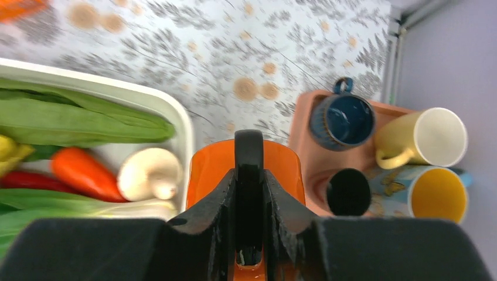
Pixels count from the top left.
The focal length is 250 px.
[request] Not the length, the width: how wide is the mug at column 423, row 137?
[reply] It's about 6.9 cm across.
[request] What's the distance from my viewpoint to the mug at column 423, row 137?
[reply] About 34.6 cm from the camera.
